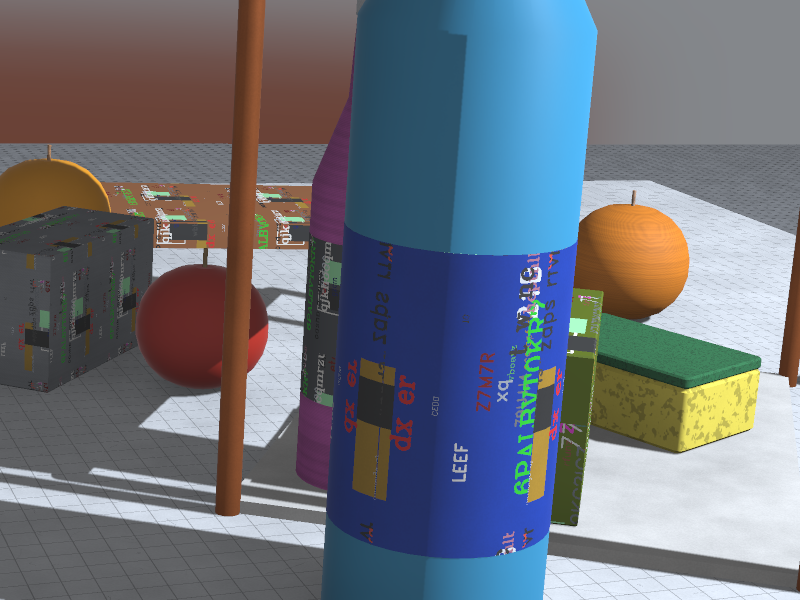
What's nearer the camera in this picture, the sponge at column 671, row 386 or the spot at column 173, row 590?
The spot at column 173, row 590 is nearer.
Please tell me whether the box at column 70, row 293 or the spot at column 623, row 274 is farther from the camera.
The spot at column 623, row 274, it's more distant.
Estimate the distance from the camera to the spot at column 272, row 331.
108.2 cm.
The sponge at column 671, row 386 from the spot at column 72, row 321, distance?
Around 32.1 cm.
